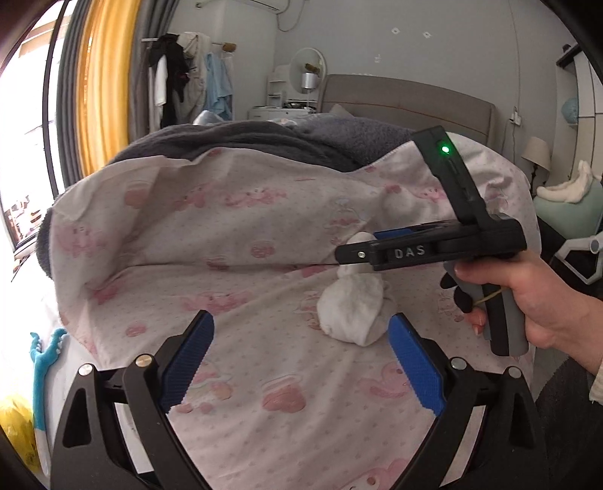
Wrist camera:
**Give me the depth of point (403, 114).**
145.1cm

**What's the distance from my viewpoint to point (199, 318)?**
10.1cm

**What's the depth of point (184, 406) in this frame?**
12.8cm

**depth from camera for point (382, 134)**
32.8cm

